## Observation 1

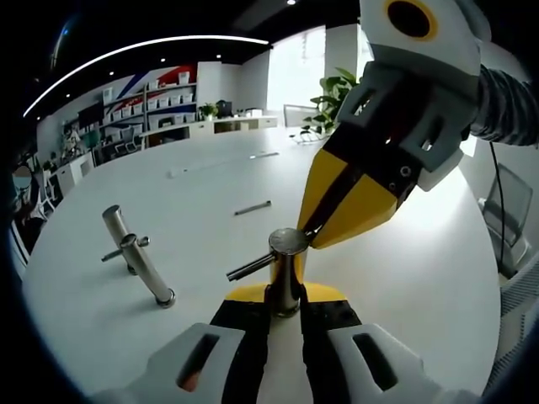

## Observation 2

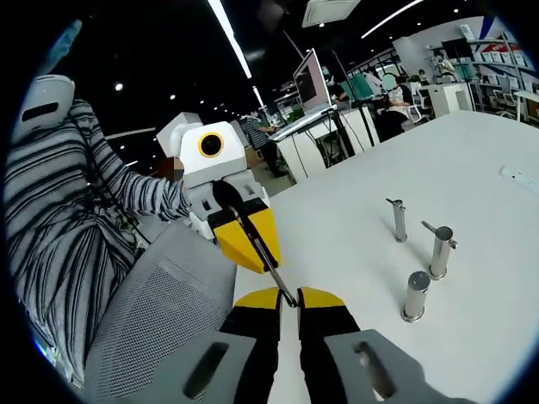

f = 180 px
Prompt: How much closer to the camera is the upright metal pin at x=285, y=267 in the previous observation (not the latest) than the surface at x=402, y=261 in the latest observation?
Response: 0.091 meters

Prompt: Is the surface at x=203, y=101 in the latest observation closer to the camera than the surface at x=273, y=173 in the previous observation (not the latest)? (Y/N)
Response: N

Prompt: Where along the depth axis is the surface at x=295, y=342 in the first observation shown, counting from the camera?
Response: 0.091 meters

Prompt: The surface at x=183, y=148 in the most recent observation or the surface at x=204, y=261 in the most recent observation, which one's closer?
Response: The surface at x=183, y=148 in the most recent observation

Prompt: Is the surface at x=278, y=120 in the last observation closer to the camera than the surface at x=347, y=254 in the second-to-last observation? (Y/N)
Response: N

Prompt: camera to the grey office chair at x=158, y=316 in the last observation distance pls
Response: 0.193 meters

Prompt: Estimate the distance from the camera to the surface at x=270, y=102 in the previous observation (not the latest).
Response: 3.853 meters

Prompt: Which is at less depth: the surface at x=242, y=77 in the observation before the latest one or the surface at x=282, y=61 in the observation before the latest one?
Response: The surface at x=282, y=61 in the observation before the latest one

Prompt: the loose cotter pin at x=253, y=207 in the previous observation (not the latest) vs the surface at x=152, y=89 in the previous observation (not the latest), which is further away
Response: The surface at x=152, y=89 in the previous observation (not the latest)

